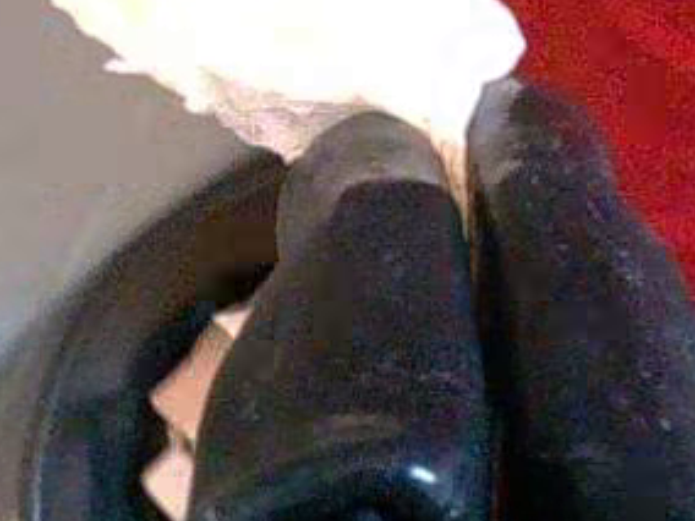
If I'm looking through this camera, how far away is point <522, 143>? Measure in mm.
About 82 mm
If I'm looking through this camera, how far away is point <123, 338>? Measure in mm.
About 459 mm
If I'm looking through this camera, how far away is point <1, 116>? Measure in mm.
About 298 mm
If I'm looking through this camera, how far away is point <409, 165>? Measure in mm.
About 78 mm
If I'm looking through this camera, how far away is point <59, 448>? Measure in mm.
About 443 mm
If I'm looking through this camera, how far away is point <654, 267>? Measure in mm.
About 65 mm
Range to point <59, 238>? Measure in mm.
About 392 mm
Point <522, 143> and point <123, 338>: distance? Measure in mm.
About 397 mm
